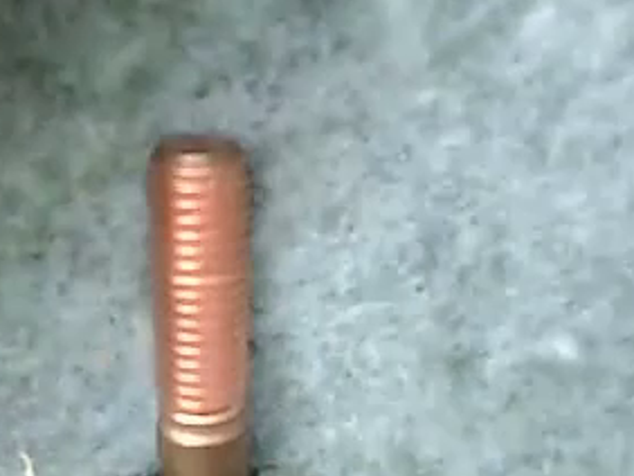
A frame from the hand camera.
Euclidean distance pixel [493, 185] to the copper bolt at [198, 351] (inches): 1.3
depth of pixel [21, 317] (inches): 4.1
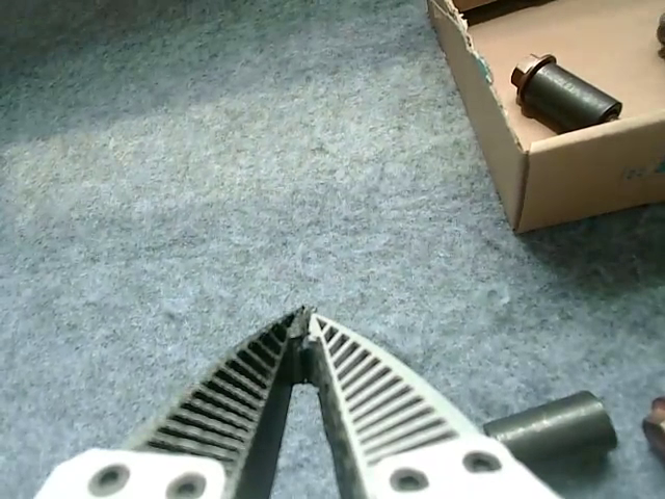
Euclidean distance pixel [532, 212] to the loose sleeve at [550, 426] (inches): 2.9
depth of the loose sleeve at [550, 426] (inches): 5.5
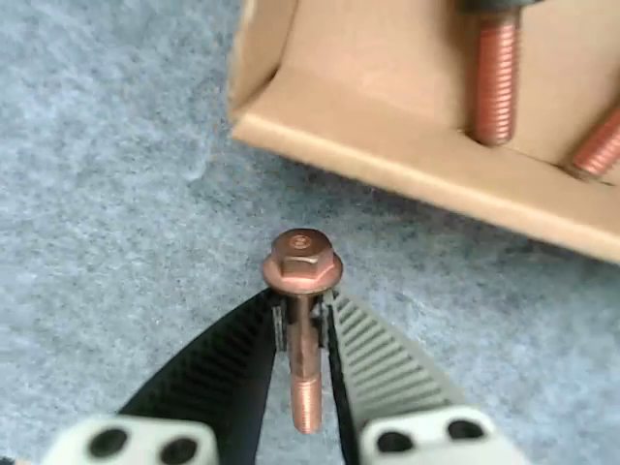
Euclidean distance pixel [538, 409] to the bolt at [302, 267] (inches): 4.7
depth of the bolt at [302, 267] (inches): 4.2
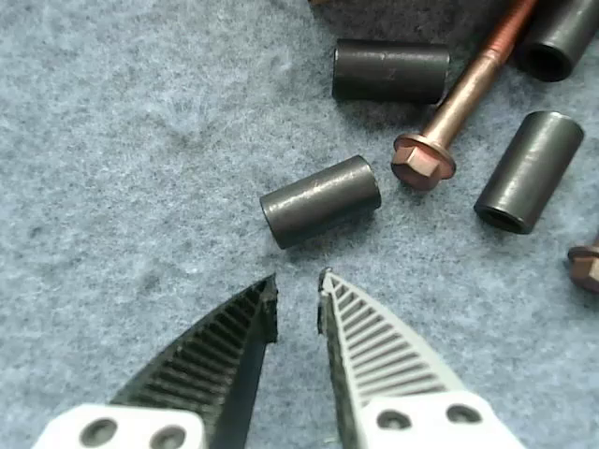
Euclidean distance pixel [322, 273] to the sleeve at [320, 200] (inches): 1.0
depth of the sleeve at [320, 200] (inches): 4.9
